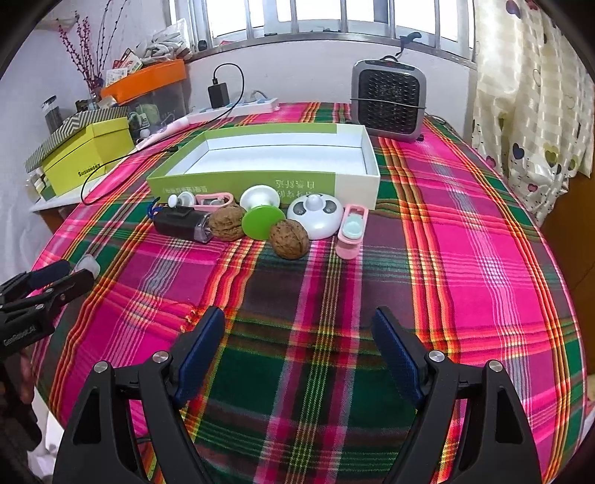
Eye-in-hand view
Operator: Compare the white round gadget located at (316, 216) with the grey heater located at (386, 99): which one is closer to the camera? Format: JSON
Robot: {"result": "white round gadget"}
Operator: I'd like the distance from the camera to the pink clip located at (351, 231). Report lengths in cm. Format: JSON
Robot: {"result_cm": 15.1}
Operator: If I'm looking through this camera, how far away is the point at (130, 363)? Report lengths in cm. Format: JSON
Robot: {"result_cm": 11.2}
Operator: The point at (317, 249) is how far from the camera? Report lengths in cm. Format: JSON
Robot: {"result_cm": 17.1}
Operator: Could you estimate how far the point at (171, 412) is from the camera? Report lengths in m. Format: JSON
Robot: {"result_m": 0.045}
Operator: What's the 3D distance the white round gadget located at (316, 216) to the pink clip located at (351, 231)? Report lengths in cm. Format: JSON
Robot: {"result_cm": 3.3}
